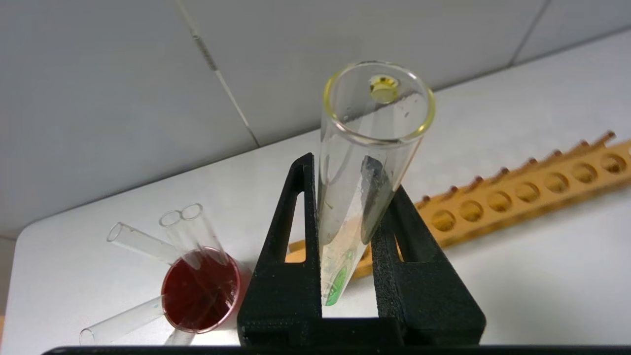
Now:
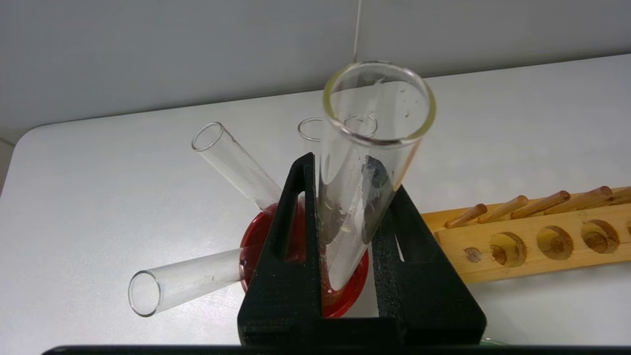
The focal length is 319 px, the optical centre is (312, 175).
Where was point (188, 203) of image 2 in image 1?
[142, 263]
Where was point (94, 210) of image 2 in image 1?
[76, 282]
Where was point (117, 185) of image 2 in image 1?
[90, 260]
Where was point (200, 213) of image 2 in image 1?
[151, 269]
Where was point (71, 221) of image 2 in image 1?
[60, 293]
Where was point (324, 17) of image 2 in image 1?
[207, 117]
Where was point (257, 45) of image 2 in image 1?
[169, 143]
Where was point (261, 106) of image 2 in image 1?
[187, 180]
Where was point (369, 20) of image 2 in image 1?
[242, 111]
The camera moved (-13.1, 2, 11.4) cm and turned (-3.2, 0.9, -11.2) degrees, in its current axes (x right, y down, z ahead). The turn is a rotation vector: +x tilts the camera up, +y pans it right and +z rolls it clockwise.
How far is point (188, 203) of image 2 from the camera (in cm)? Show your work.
In image 1: (142, 263)
Lens distortion: small
Corrected for the turn = (142, 263) rotated by (3.2, -0.9, 11.2) degrees = (125, 210)
Disparity in x = 125 - 188 = -63 px
Pixels from centre = 125 - 312 = -187 px
Depth = (focal length × move right - pixels from centre × move ahead) / disparity = (319 × (-13.1) - (-187) × 11.4) / (-63) = (-4178.9 - (-2131.8)) / (-63) = -2047.1 / (-63) = 32.5 cm
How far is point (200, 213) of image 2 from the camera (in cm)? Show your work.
In image 1: (151, 269)
Lens distortion: small
Corrected for the turn = (151, 269) rotated by (3.2, -0.9, 11.2) degrees = (133, 218)
Disparity in x = 133 - 200 = -67 px
Pixels from centre = 133 - 312 = -179 px
Depth = (focal length × move right - pixels from centre × move ahead) / disparity = (319 × (-13.1) - (-179) × 11.4) / (-67) = (-4178.9 - (-2040.6)) / (-67) = -2138.3 / (-67) = 31.9 cm
